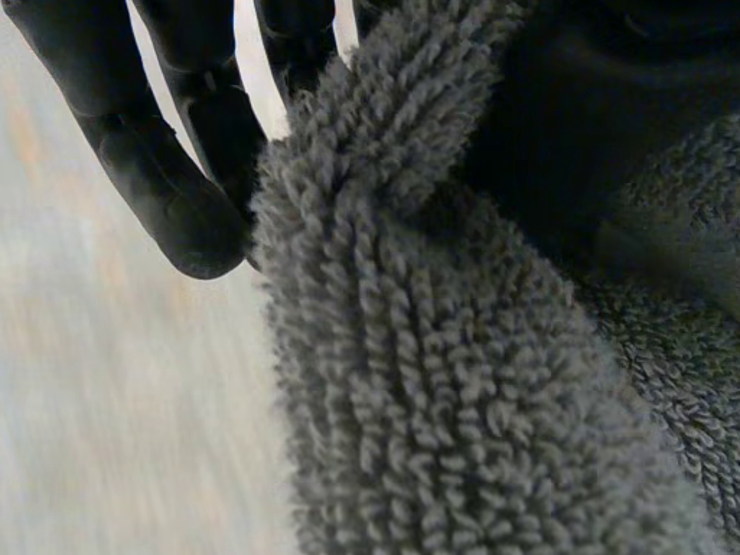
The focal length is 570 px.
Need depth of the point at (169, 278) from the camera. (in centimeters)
About 55.1 cm
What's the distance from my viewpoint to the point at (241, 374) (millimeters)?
About 557 mm
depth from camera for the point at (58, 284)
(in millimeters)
About 528 mm
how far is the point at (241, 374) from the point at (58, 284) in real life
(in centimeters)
About 19.1 cm
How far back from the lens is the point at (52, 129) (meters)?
About 0.541 m
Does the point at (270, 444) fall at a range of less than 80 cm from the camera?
Yes
